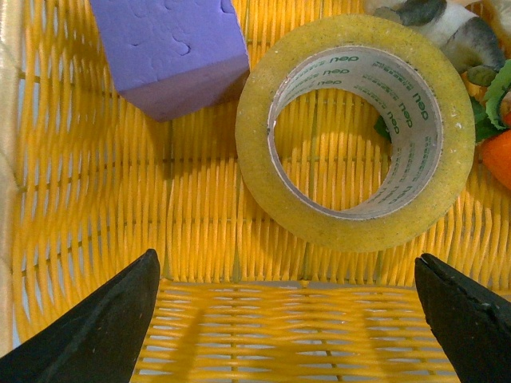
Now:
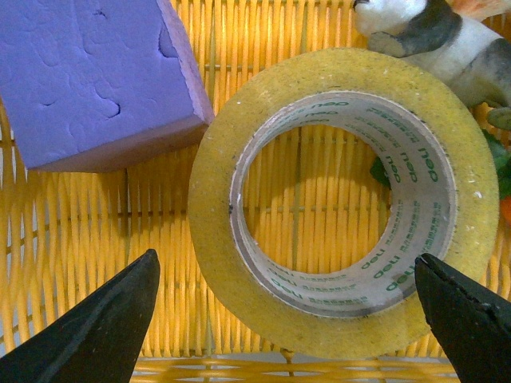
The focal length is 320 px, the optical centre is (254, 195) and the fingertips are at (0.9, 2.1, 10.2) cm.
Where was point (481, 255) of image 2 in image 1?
[462, 173]
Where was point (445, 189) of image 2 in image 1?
[434, 122]
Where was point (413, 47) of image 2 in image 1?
[409, 19]
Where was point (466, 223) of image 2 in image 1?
[450, 147]
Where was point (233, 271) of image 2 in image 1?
[269, 179]
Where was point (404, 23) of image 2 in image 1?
[401, 3]
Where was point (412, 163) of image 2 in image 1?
[408, 110]
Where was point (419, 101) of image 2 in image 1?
[413, 54]
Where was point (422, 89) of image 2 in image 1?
[415, 45]
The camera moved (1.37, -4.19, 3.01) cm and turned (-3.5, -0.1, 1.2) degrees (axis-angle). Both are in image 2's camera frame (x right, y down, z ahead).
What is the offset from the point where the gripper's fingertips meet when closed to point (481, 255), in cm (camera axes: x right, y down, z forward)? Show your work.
Match in image 1: (462, 173)
Lens distortion: small
With the camera's turn undone = (462, 173) rotated by (3.5, 0.1, -1.2) degrees = (463, 149)
Parallax in y = 149 − 255 = -106 px
Pixels from centre = 149 − 195 = -46 px
Depth = (focal length × move down − pixels from centre × move ahead) ÷ parallax = (320 × (-4.19) − (-46) × 3.01) ÷ (-106) = (-1340.8 − (-138.46)) ÷ (-106) = -1202.34 ÷ (-106) = 11.3 cm
Right of the camera = (x − centre x) × depth ÷ focal length = (481 − 254) × 11.3 ÷ 320 = 8.0 cm
Down from the camera = (y − centre y) × depth ÷ focal length = (255 − 195) × 11.3 ÷ 320 = 2.1 cm
Offset = (right, down, depth) − fingertips = (8.0, 2.1, 11.3) − (0.9, 2.1, 10.2) = (7.1, 0.0, 1.1) cm
If I closed now, would that point be between the fingertips? no
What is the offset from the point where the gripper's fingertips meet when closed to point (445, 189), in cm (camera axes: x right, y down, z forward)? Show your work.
Match in image 1: (434, 122)
Lens distortion: small
With the camera's turn undone = (434, 122) rotated by (3.5, 0.1, -1.2) degrees = (436, 97)
Parallax in y = 97 − 189 = -92 px
Pixels from centre = 97 − 195 = -98 px
Depth = (focal length × move down − pixels from centre × move ahead) ÷ parallax = (320 × (-4.19) − (-98) × 3.01) ÷ (-92) = (-1340.8 − (-294.98)) ÷ (-92) = -1045.82 ÷ (-92) = 11.4 cm
Right of the camera = (x − centre x) × depth ÷ focal length = (445 − 254) × 11.4 ÷ 320 = 6.8 cm
Down from the camera = (y − centre y) × depth ÷ focal length = (189 − 195) × 11.4 ÷ 320 = -0.2 cm
Offset = (right, down, depth) − fingertips = (6.8, -0.2, 11.4) − (0.9, 2.1, 10.2) = (5.9, -2.3, 1.2) cm
If I closed now, would that point be between the fingertips? no
